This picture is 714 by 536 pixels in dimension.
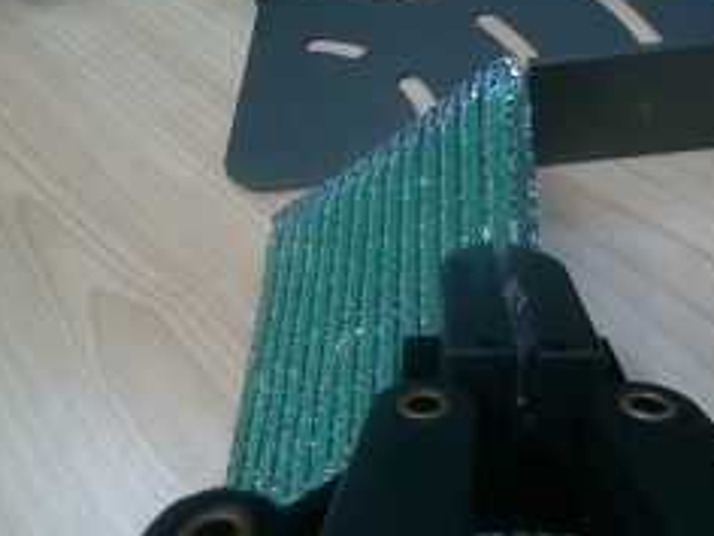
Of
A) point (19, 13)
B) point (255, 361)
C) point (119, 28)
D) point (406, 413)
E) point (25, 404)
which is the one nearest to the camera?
point (406, 413)

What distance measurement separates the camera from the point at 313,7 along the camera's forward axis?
266mm

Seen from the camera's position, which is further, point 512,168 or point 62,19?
point 62,19

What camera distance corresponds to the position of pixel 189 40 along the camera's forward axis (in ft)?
0.907

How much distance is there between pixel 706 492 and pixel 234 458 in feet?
0.425

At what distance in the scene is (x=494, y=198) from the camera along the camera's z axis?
4.92 inches

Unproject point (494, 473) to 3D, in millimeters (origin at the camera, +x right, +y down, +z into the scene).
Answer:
(17, 25, 80)

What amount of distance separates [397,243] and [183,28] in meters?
0.178

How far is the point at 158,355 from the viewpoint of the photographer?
19.7 cm

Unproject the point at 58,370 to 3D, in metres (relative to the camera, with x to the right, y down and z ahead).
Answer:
(-0.086, 0.030, 0.203)

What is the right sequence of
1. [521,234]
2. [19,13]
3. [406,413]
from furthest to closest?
[19,13], [521,234], [406,413]

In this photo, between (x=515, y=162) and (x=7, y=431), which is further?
(x=7, y=431)

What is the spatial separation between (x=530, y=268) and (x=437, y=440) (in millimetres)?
40

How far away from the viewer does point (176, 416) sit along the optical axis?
185 mm

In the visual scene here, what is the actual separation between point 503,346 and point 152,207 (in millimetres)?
176

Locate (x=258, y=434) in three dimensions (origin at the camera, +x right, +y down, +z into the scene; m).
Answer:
(-0.024, 0.041, 0.165)

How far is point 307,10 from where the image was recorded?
26.6 cm

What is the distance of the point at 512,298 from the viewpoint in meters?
0.089

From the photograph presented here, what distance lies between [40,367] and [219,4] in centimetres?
16.6

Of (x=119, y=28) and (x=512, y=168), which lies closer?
(x=512, y=168)

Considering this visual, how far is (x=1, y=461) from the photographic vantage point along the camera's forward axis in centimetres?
19.1

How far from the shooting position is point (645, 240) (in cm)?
17.6

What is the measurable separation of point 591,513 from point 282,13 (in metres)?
0.241
